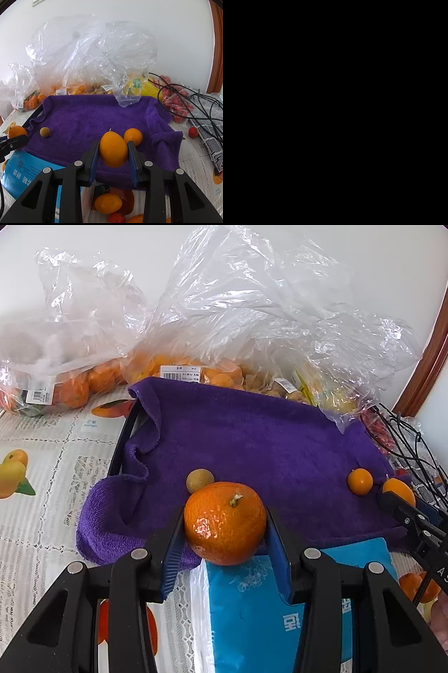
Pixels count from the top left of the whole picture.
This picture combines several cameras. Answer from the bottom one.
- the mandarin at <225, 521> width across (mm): 38
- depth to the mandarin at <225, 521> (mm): 92
